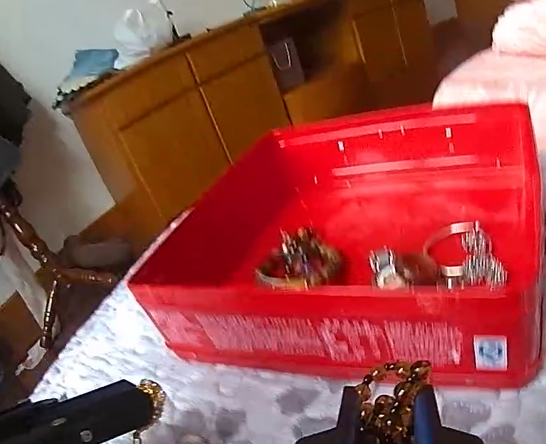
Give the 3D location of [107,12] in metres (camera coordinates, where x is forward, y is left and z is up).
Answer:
(1.818, 0.836, 0.996)

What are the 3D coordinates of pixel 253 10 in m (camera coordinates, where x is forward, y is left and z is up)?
(2.188, 0.167, 1.143)

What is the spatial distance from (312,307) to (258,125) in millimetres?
1774

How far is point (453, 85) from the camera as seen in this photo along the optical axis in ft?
2.506

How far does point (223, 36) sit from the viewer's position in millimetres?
1729

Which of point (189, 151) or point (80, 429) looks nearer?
point (80, 429)

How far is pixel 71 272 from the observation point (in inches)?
60.34

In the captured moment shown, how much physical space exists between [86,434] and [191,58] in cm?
169.4

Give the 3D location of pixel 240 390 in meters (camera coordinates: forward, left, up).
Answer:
(0.255, 0.023, -0.102)

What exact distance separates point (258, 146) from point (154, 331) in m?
0.192

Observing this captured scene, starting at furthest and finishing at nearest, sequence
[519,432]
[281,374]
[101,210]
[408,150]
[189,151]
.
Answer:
[101,210] → [189,151] → [408,150] → [281,374] → [519,432]

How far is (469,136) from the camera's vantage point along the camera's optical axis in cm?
34.1

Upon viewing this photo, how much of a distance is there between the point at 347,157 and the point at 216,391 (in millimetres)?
247

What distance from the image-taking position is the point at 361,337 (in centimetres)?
20.0

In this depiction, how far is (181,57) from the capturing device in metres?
1.636

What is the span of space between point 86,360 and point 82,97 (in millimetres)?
1383

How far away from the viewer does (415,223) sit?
12.97 inches

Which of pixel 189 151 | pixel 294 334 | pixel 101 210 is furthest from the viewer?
pixel 101 210

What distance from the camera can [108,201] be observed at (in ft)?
6.570

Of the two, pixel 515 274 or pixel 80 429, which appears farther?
pixel 515 274

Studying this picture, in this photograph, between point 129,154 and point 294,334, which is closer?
point 294,334

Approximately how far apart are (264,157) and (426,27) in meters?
2.717

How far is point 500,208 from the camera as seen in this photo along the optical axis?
0.305 m
